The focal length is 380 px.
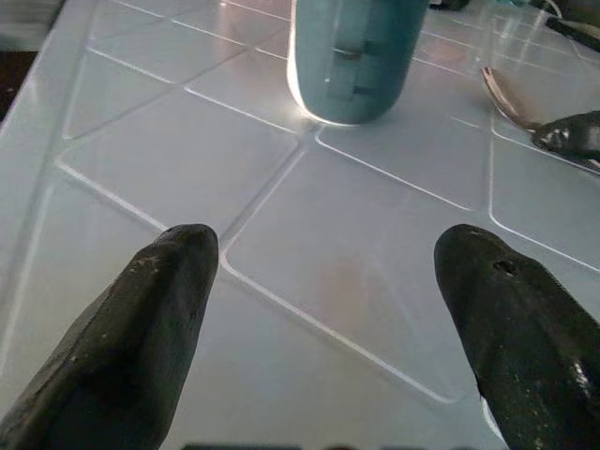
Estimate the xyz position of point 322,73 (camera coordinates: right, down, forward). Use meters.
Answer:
(0.011, -0.085, 0.215)

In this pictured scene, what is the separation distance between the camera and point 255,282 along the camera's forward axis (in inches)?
5.51

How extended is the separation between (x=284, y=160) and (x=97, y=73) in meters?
0.161

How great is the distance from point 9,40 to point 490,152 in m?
0.381

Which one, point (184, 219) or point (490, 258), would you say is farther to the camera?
point (184, 219)

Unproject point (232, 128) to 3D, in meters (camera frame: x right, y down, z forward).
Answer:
(-0.042, -0.056, 0.223)

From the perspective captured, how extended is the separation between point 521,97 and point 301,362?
1.017ft

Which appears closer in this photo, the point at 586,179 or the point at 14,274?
the point at 14,274

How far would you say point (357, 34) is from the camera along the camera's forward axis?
0.189m

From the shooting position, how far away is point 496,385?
0.073m

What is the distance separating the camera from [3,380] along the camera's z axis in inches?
4.09

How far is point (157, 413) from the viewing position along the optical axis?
6.6 centimetres

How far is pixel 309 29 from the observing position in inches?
8.09

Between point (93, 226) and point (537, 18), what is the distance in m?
0.707

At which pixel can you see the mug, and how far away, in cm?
(357, 56), 19.7 cm

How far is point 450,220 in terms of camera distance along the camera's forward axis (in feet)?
0.596

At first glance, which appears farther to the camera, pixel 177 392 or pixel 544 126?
pixel 544 126

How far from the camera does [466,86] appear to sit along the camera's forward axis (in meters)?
0.320
